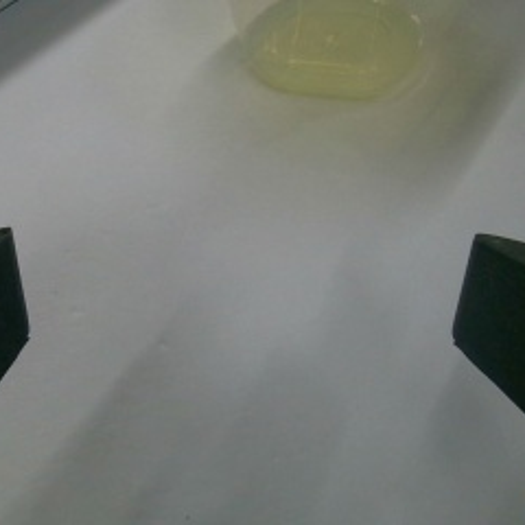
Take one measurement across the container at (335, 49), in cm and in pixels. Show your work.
Actual span ~ 7.1 cm
Edges: (243, 50), (421, 50)
Apparent span = 421 - 243 = 178 px
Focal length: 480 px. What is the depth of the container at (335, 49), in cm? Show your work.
Depth = focal length * actual span / apparent span = 480 * 7.1 / 178 = 19.1 cm
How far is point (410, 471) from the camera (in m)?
0.114
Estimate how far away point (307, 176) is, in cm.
16.2
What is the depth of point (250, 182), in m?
0.162
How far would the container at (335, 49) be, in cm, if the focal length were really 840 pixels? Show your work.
Depth = focal length * actual span / apparent span = 840 * 7.1 / 178 = 33.5 cm
